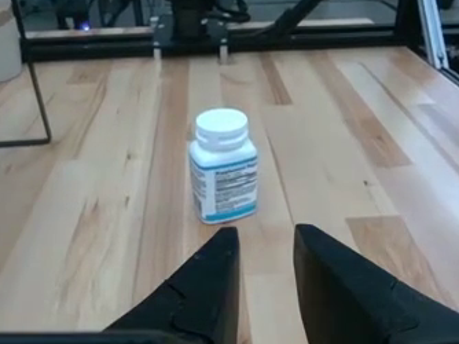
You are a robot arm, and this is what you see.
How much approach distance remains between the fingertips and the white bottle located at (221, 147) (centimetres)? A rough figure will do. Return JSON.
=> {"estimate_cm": 22}
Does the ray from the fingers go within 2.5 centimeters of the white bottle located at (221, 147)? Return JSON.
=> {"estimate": false}
